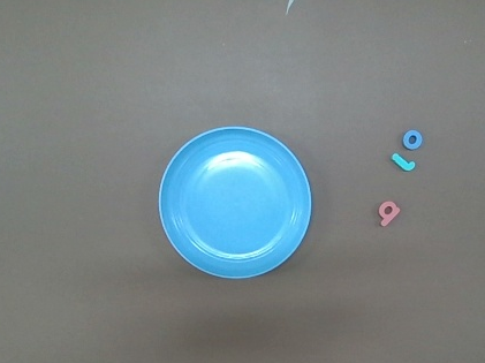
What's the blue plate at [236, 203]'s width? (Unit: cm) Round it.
It's about 20 cm across.

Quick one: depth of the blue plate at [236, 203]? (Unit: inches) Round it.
24 in from the camera.

